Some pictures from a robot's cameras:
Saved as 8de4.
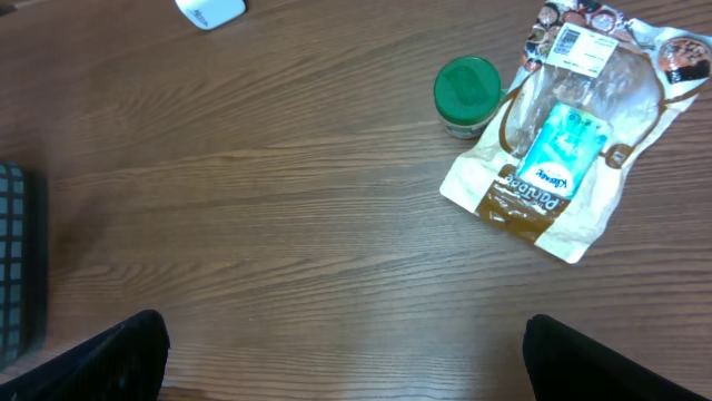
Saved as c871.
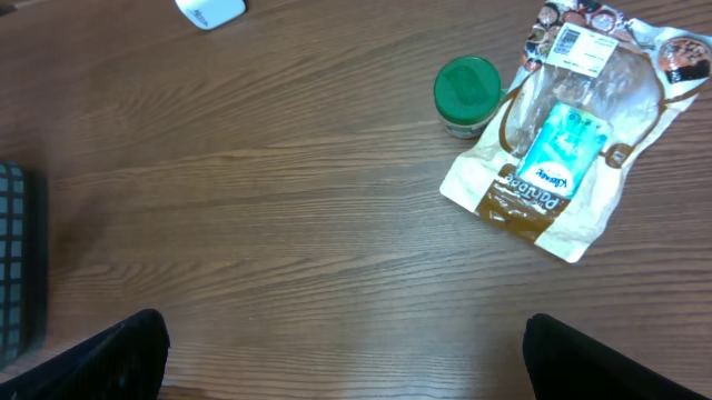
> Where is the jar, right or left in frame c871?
Right
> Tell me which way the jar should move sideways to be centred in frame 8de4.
Left
